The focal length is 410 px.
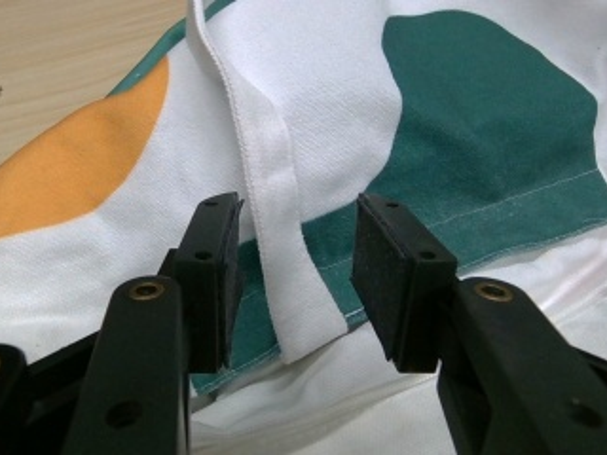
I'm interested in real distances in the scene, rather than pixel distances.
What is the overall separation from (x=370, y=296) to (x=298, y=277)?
0.130ft

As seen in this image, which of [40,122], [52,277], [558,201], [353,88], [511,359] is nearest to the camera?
[511,359]

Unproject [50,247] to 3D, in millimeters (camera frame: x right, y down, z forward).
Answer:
(-93, 7, 143)

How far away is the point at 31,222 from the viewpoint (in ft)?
0.470

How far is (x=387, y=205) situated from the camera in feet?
0.349

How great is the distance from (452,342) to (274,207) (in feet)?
0.231

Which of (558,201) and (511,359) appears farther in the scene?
(558,201)

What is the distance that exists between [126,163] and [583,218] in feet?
0.641

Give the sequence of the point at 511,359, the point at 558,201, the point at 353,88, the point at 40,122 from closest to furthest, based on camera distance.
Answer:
the point at 511,359
the point at 353,88
the point at 558,201
the point at 40,122

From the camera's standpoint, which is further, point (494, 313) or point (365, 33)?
point (365, 33)

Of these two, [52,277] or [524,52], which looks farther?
[524,52]

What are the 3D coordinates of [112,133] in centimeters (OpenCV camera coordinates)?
(-7.6, -3.7, 15.7)

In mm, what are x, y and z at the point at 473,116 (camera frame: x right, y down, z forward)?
(72, -47, 180)

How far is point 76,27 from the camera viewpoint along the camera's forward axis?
28.9cm

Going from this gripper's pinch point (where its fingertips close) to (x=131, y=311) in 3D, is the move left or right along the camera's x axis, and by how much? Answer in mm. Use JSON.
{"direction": "left", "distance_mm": 30}

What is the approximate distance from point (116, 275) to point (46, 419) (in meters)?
0.093

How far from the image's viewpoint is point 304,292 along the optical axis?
0.450 feet

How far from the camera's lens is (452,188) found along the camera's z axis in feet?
0.589

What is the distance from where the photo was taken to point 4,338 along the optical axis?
13.0cm

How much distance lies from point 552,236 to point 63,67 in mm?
300

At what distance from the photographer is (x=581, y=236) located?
0.186 meters

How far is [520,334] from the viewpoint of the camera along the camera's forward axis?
6.6 centimetres

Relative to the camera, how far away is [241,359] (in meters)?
0.150

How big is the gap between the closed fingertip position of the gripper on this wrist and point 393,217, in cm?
2.5

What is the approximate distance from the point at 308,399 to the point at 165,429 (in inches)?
4.13

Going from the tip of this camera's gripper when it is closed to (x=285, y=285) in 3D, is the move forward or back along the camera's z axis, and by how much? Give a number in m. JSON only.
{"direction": "forward", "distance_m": 0.021}

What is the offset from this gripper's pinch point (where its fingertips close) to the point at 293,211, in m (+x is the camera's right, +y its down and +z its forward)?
(-0.005, -0.007, 0.024)
